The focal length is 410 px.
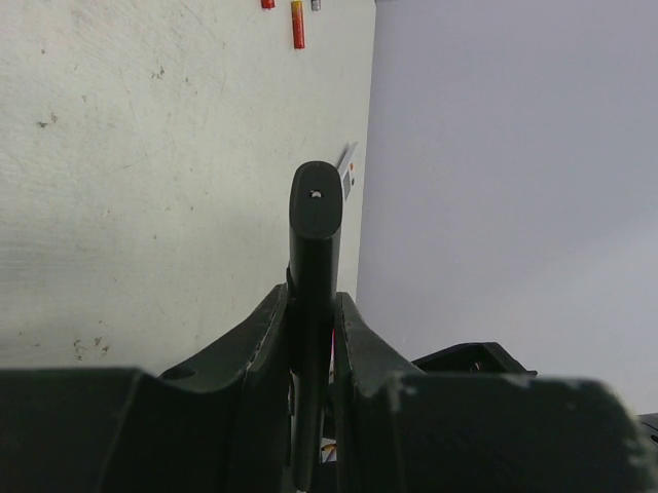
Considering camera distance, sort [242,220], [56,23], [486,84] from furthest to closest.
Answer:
[486,84]
[242,220]
[56,23]

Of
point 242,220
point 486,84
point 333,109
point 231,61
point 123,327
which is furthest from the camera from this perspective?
point 486,84

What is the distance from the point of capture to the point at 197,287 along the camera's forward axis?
0.913 ft

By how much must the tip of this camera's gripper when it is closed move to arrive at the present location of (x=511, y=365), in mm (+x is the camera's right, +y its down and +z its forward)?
(89, 35, 34)

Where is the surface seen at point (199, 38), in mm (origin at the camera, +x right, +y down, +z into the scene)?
(-82, -137, 258)

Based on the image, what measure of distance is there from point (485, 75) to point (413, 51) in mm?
159

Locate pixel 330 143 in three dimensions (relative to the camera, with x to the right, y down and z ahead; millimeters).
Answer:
(5, -154, 578)

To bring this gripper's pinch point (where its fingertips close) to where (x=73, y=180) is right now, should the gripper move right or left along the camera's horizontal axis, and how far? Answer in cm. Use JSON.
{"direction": "left", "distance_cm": 10.7}

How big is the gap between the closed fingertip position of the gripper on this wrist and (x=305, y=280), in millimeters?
41

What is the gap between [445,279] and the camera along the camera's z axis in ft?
2.677

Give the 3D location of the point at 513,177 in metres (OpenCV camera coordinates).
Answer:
(0.366, -0.145, 0.789)

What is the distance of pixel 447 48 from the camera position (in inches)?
32.93

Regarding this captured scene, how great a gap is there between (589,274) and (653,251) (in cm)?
11.2

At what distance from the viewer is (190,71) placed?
0.829 ft

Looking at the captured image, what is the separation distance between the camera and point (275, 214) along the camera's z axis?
39.9 cm

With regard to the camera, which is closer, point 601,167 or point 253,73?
point 253,73

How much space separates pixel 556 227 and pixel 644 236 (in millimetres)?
145

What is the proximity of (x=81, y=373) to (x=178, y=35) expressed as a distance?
25.6 cm

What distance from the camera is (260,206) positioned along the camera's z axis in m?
0.366

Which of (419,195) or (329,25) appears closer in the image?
(329,25)

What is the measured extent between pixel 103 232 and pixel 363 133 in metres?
0.670

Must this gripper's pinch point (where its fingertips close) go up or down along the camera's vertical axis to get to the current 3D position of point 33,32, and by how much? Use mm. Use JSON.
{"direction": "up", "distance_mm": 102}

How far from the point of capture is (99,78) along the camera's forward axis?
18.6 cm

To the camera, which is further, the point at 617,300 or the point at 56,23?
the point at 617,300

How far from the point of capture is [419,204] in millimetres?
835

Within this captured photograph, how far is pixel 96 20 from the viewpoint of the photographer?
18.2 cm

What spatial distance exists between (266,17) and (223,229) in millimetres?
195
